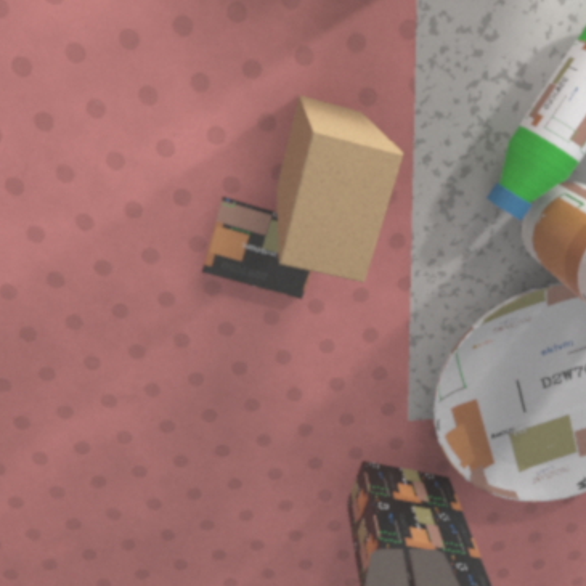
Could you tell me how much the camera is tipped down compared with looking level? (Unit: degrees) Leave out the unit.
67
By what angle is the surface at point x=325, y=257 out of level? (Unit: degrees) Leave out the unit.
0
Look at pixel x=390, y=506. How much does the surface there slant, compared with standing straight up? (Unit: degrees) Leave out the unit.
0
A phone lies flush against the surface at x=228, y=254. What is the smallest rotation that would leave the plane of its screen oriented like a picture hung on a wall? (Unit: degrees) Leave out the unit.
90
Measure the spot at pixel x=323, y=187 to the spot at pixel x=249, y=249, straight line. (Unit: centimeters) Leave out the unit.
17.5
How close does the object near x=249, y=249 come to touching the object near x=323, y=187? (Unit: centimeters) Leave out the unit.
1.6
